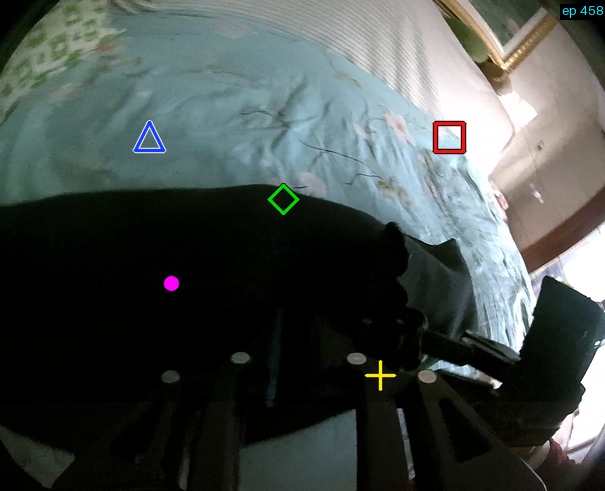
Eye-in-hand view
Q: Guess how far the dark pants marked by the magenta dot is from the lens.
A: Around 10.5 cm.
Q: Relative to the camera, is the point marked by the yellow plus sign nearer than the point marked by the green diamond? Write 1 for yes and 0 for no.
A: 1
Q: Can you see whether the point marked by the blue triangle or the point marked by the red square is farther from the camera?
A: Farther: the point marked by the red square
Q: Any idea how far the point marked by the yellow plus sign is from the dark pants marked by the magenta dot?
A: Around 10.3 cm, point to point.
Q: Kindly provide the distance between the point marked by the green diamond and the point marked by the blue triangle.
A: Close to 13.6 cm.
